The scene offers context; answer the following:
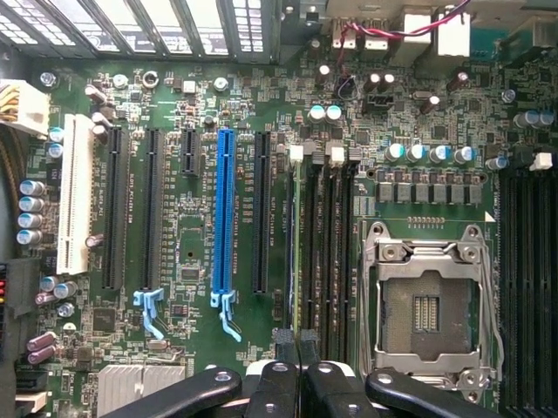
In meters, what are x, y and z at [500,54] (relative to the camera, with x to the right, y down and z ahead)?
(0.135, -0.097, 0.206)

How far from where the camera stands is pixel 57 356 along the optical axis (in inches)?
7.59

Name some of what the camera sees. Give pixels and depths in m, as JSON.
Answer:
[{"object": "ram", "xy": [297, 253], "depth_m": 0.193}, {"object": "CPU socket", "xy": [428, 304], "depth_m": 0.197}]

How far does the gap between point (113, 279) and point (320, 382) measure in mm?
139

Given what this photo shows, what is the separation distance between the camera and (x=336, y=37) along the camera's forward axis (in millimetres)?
190

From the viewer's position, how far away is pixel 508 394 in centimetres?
19.5

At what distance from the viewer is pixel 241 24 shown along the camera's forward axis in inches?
6.50

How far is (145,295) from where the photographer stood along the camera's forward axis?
0.594 ft

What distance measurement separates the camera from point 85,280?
19.6 centimetres

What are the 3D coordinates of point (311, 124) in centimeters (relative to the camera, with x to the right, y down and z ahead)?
(2.0, -5.3, 20.3)

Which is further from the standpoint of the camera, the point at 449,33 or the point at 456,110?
the point at 456,110

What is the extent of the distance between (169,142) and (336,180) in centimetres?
10.0

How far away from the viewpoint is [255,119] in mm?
203

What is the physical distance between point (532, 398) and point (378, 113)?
18.7 centimetres

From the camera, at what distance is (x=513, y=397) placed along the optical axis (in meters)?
0.195

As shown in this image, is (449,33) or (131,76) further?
(131,76)

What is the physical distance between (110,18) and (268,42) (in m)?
0.078
